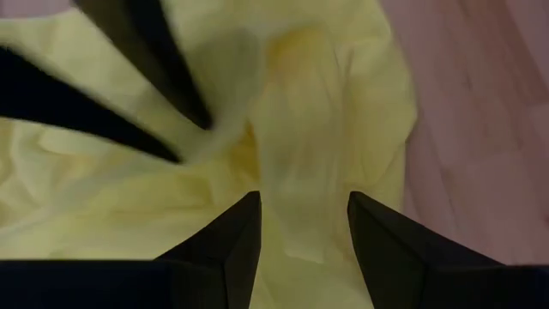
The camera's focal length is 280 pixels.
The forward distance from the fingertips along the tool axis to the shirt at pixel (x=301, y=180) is 1.9 in.
